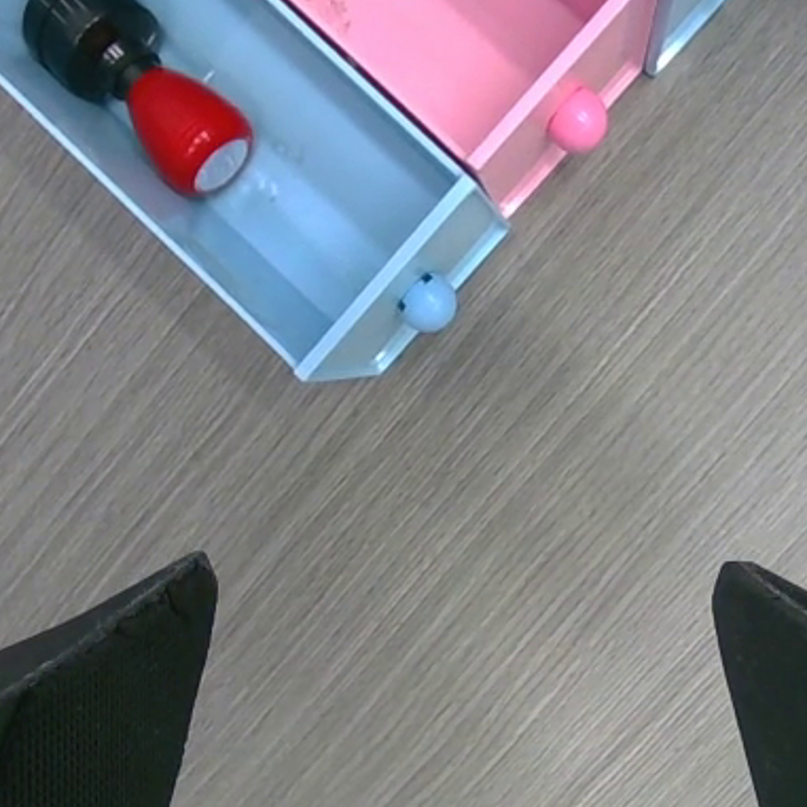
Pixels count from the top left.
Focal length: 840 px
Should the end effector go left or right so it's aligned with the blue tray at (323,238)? left
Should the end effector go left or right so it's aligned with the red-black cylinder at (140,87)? left
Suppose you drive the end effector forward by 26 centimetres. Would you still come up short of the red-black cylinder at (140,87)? nope
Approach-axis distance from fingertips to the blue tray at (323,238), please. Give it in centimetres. 18.2
